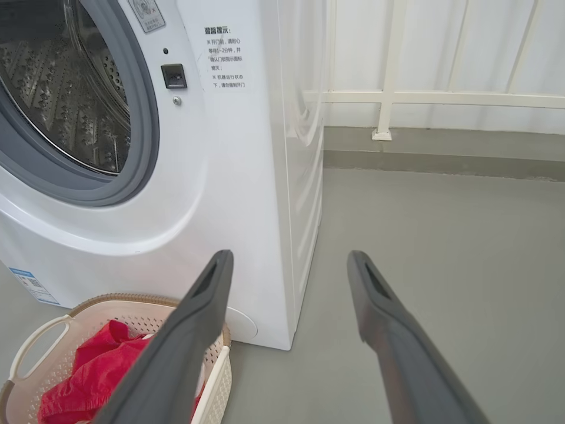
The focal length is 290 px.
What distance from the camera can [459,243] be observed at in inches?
30.24

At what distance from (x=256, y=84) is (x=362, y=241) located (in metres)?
0.618

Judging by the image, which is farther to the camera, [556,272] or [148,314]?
[556,272]

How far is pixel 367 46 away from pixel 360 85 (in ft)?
0.429

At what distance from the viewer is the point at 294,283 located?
0.484 metres

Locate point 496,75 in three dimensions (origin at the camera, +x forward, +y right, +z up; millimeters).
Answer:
(1027, 745, 475)

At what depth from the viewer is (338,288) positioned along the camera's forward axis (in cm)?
66.4

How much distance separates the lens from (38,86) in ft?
1.933

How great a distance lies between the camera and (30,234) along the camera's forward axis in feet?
1.569

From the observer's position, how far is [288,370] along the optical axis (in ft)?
1.673

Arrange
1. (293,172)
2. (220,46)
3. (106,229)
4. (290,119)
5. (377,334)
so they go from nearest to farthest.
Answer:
(377,334), (220,46), (290,119), (293,172), (106,229)

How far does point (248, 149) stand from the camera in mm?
301

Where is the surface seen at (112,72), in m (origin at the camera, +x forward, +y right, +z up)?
(0.725, -0.419, 0.343)

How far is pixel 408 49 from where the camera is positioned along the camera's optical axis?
106.4cm

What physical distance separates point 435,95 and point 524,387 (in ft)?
3.211

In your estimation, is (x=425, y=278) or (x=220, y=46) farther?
(x=425, y=278)

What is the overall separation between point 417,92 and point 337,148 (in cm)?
35.0

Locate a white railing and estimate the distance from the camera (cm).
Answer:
(386, 97), 111.6 cm
